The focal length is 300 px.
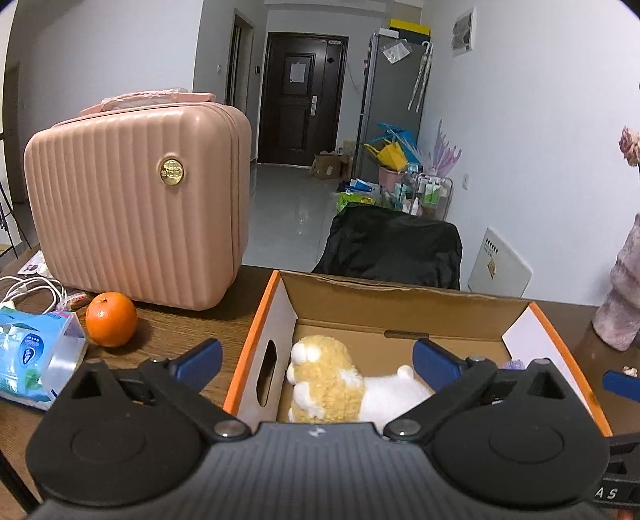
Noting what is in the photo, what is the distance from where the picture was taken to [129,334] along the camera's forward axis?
0.271m

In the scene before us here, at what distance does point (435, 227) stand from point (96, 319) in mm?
1037

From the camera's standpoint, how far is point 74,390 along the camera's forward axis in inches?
2.47

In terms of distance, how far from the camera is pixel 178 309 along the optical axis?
0.344m

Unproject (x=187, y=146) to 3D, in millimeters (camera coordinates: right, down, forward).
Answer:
(-115, -107, 229)

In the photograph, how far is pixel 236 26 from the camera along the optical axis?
8.090 ft

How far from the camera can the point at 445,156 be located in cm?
185.7

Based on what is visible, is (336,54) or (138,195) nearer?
(138,195)

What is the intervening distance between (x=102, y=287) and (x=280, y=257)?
5.854 feet

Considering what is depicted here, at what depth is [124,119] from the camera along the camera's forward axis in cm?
21.4

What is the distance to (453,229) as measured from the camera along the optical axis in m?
1.002

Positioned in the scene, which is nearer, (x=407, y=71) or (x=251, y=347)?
(x=251, y=347)

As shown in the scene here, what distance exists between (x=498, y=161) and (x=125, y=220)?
1486 mm

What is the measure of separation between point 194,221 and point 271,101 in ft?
14.527

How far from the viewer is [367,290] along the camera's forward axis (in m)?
0.321

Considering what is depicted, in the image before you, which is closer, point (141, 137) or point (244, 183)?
point (141, 137)

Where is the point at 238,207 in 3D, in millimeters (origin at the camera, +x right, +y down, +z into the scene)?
(-93, -69, 334)
